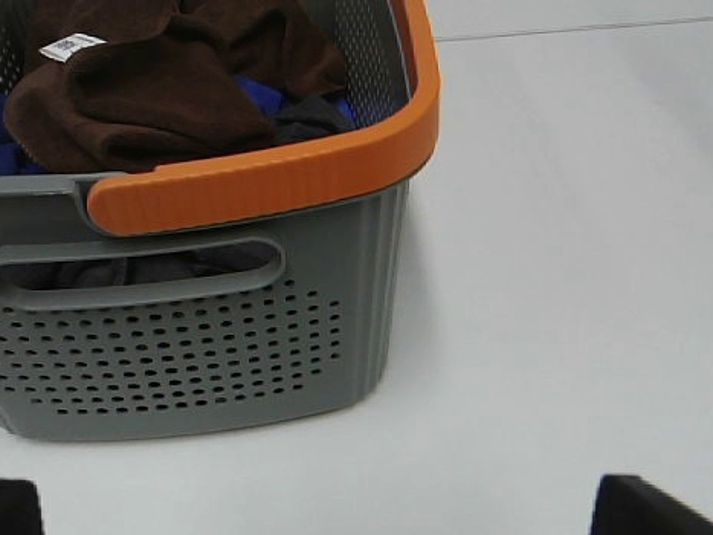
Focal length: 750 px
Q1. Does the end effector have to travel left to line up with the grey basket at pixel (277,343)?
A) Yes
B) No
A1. A

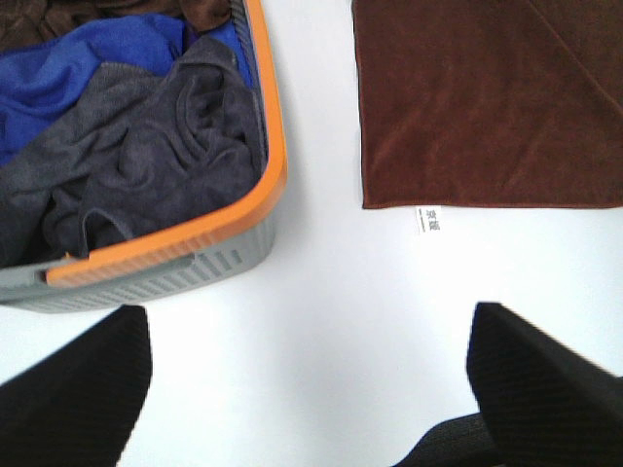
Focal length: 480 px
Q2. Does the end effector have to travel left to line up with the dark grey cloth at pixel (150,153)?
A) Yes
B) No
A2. A

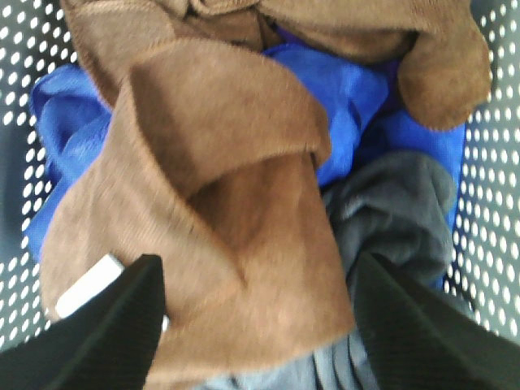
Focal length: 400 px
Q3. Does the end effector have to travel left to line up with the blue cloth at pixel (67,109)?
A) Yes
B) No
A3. A

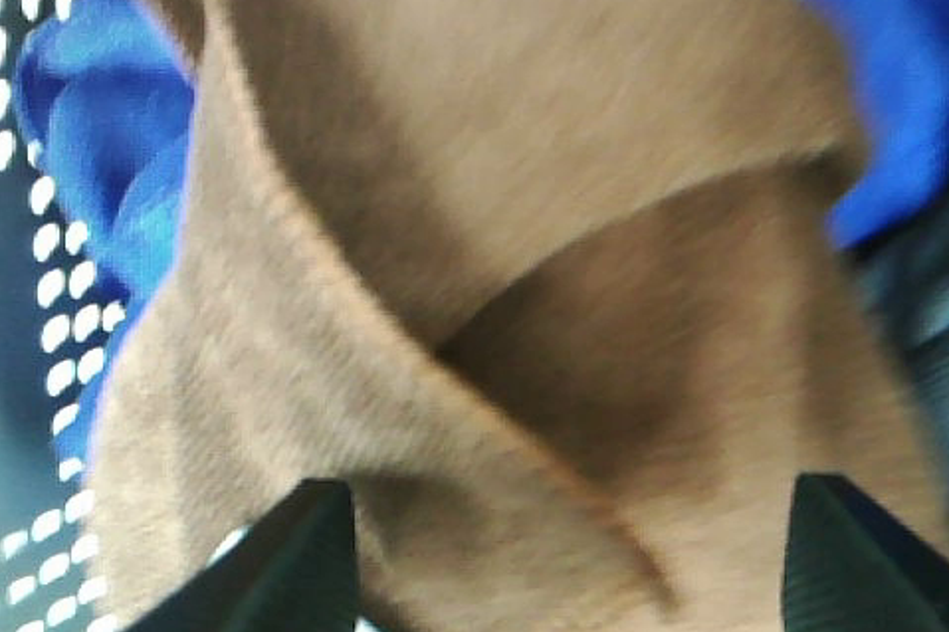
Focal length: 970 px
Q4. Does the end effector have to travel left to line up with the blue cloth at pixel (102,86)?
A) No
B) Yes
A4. B

